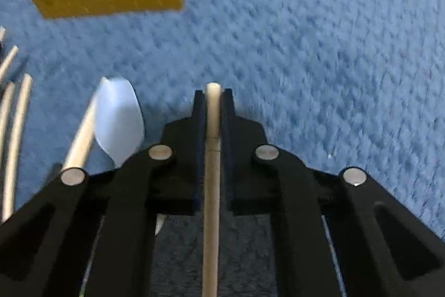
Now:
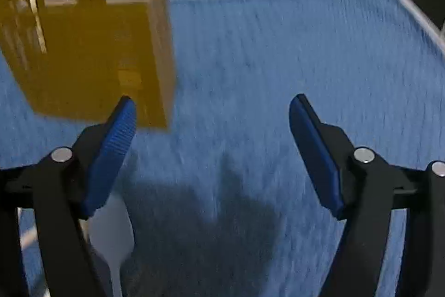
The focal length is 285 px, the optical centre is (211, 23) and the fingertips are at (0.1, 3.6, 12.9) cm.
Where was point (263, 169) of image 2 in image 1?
[289, 38]
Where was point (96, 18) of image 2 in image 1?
out of view
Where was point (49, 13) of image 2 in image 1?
out of view
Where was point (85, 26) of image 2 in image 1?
out of view
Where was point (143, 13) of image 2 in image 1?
out of view
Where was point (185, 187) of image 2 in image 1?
[202, 67]
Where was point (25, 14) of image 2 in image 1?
out of view
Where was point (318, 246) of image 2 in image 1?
[358, 132]
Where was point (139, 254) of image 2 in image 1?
[151, 146]
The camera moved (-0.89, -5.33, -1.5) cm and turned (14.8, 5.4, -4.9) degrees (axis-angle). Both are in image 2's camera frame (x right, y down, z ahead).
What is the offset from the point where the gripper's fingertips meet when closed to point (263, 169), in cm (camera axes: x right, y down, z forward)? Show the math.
In image 1: (289, 38)
Lens distortion: too large to triangulate
Depth ≈ 20.9 cm
Right of the camera ≈ 4.3 cm
Down from the camera ≈ 12.0 cm
Offset = (right, down, depth) − fingertips = (4.3, 12.0, 20.9) − (0.1, 3.6, 12.9) = (4.2, 8.4, 8.0) cm
Between the fingers? no
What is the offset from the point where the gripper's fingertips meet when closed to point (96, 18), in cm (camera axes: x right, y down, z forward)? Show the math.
In image 1: out of view, so can't triangulate
Depth ≈ 18.1 cm
Right of the camera ≈ -7.7 cm
Down from the camera ≈ -0.3 cm
Offset = (right, down, depth) − fingertips = (-7.7, -0.3, 18.1) − (0.1, 3.6, 12.9) = (-7.8, -3.9, 5.2) cm
Between the fingers? no
